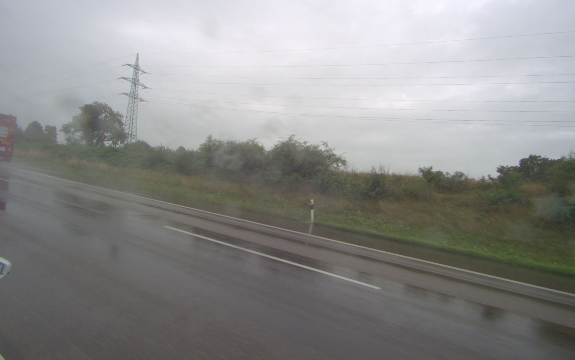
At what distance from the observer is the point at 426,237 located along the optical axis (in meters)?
13.5

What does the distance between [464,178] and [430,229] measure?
5.77m

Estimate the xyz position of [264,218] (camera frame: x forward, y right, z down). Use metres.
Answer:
(16.09, -1.31, 1.57)

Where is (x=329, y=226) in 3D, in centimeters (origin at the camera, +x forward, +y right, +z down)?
(1384, 193, 172)

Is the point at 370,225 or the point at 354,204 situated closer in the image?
the point at 370,225

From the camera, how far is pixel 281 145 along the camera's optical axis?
23.7 metres

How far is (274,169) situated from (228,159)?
18.8ft

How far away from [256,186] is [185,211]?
35.2 ft

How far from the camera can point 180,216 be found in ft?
34.0

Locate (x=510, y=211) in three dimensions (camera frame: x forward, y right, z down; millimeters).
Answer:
(14787, 11113, 1140)

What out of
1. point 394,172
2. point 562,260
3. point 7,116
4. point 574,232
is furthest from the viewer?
point 7,116

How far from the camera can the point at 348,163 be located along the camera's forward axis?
72.5ft

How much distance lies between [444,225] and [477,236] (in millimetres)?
1446

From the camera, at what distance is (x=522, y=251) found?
481 inches

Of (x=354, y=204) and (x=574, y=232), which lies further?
(x=354, y=204)

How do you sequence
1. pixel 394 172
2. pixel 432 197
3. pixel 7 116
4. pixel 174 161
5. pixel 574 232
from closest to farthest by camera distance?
pixel 574 232, pixel 432 197, pixel 394 172, pixel 7 116, pixel 174 161

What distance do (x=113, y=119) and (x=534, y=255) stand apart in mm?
81356

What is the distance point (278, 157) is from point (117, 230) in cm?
1848

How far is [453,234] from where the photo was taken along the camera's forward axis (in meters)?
13.8

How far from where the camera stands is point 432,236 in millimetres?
13746

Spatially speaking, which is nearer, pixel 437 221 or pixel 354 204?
pixel 437 221

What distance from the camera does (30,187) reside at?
2320cm

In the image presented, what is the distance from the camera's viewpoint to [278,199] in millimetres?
19429
